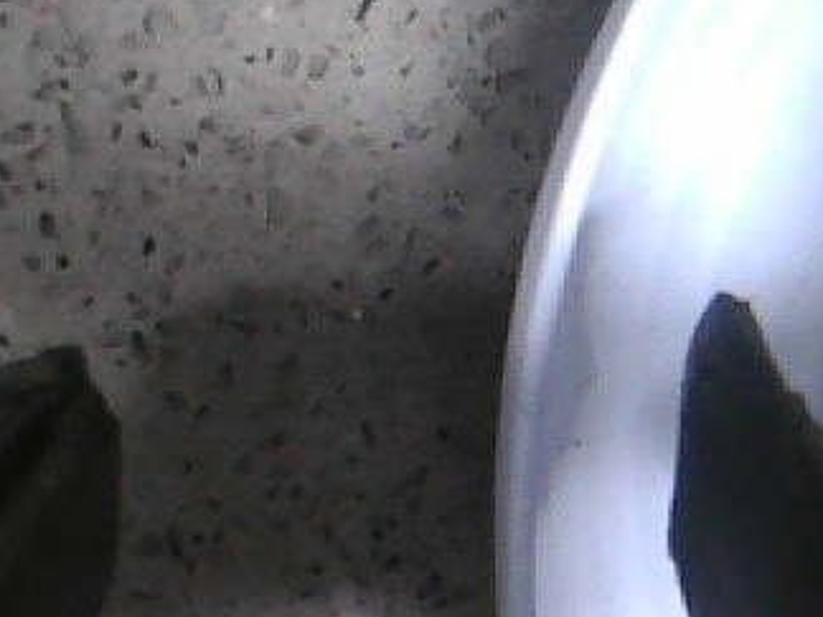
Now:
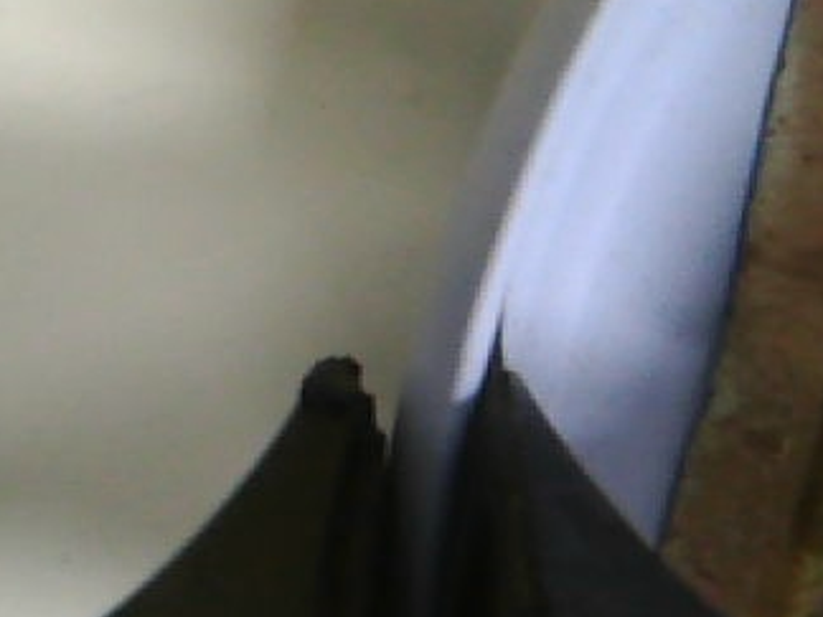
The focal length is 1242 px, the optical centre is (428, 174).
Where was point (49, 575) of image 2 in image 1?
out of view
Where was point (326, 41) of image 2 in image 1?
out of view
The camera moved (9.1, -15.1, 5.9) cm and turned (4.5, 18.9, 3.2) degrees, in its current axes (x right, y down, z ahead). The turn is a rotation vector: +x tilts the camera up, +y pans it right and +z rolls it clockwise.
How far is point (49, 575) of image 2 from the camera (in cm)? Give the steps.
In image 1: out of view, so can't triangulate
Estimated depth ≈ 15.8 cm
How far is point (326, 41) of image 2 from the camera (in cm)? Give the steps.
In image 1: out of view, so can't triangulate
Estimated depth ≈ 19.1 cm
